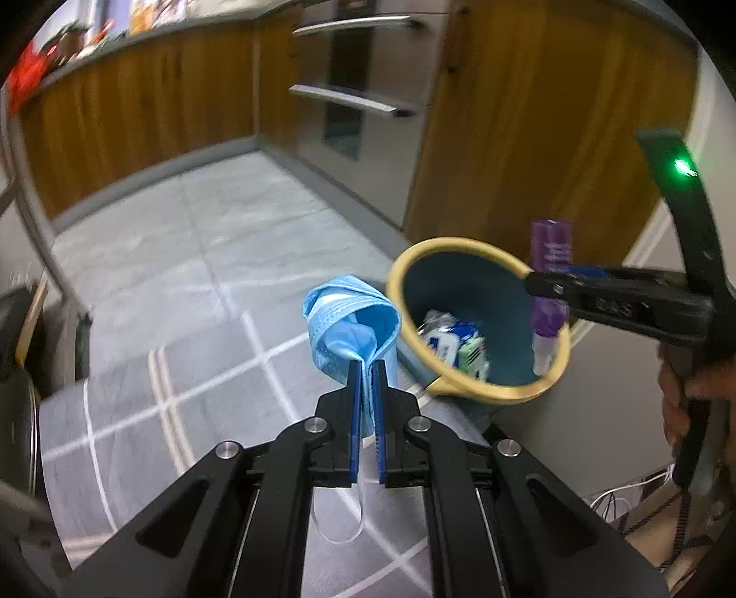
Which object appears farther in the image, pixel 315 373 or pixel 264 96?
pixel 264 96

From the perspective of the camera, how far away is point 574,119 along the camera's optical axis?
25.2cm

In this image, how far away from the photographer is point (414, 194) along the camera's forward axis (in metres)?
0.590

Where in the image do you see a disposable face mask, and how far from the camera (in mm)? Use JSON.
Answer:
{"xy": [351, 322], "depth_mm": 126}

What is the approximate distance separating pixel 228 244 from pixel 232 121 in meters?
0.818

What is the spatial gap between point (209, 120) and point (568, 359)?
1.544 meters

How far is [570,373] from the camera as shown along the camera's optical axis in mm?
320

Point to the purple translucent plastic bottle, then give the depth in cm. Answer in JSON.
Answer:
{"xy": [551, 244], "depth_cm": 16.8}

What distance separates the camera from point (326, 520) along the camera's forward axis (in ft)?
0.610

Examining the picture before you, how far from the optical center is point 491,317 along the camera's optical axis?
0.467 metres

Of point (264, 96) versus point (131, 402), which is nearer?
point (131, 402)

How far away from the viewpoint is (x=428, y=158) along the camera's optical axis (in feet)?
1.680

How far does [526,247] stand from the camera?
0.423 meters

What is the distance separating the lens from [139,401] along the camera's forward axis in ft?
0.727

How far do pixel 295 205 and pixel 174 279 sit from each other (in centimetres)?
47.9

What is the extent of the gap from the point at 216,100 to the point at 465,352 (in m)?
1.423

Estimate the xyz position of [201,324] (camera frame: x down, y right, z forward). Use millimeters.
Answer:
(52, -370, 567)

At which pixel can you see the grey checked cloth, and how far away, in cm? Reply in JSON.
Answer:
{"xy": [138, 396], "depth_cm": 22.5}

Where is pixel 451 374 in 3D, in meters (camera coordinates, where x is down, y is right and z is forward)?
(0.070, 0.084, 0.258)

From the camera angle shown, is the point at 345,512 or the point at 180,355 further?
the point at 180,355
